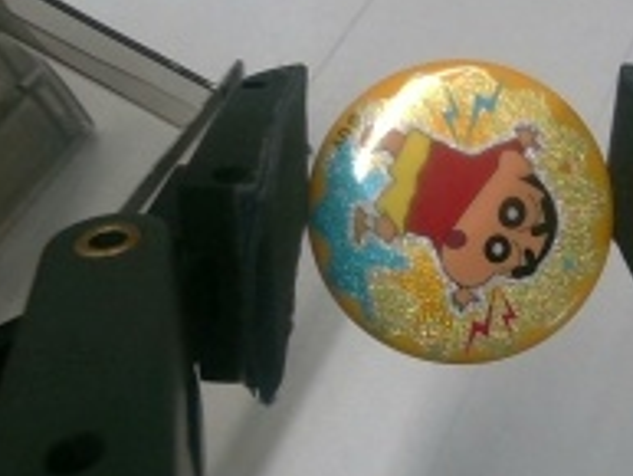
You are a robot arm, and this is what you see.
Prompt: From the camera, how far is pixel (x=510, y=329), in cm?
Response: approximately 9.2 cm

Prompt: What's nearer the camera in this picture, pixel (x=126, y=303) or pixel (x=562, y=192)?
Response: pixel (x=126, y=303)

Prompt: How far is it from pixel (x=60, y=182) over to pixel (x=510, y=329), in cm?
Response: approximately 17.6 cm

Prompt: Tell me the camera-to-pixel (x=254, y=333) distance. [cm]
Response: approximately 8.5 cm

